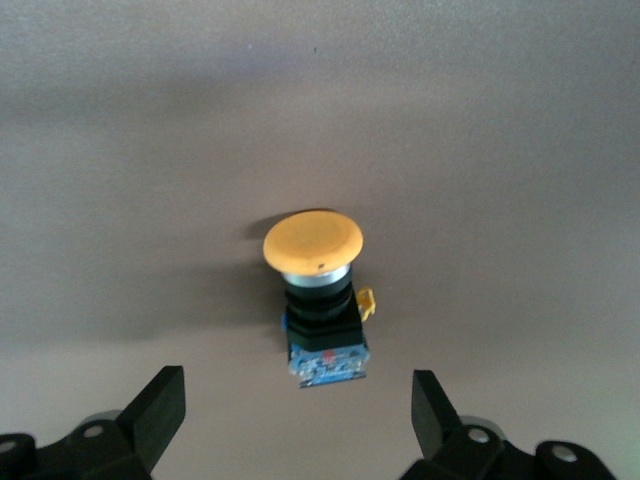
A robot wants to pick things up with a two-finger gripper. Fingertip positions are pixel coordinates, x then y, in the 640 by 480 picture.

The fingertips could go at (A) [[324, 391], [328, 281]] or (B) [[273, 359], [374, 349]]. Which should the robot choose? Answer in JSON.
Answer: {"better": "B", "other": "finger_hits_object"}

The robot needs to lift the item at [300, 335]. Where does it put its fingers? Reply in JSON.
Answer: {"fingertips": [[258, 339], [375, 261]]}

